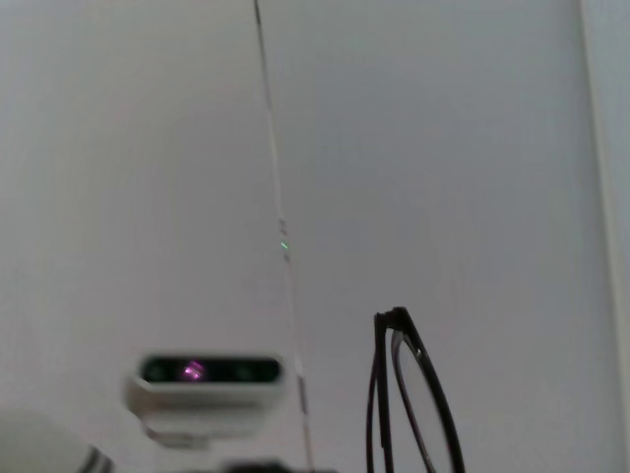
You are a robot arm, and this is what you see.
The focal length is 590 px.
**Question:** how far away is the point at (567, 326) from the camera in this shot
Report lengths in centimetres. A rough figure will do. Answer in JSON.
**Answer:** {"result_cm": 73}

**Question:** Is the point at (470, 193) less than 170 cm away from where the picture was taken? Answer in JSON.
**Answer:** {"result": true}

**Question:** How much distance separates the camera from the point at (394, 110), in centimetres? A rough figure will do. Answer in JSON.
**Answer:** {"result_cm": 71}

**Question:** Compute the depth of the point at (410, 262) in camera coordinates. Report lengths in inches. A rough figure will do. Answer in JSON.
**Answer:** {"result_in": 28}

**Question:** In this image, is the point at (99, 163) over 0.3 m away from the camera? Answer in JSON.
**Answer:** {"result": true}

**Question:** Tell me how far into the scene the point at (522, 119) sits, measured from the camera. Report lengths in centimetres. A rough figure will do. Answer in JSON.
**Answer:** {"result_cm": 71}

